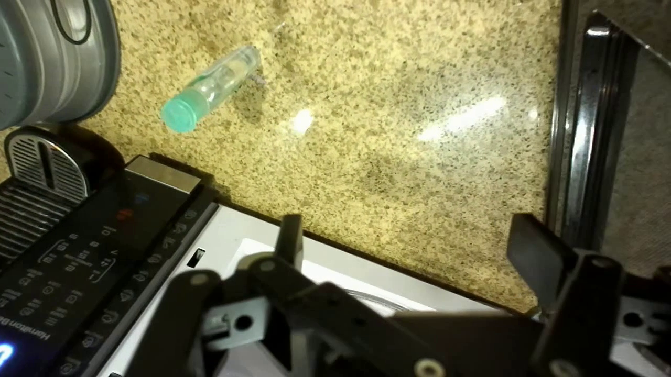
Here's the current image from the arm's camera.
What size is the green cap at <185, 109> along its longest edge in mm? Return JSON.
Answer: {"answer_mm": 32}
Give the depth of the green cap at <185, 109> relative to the camera. (Unit: mm) Return JSON.
Answer: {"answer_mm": 256}
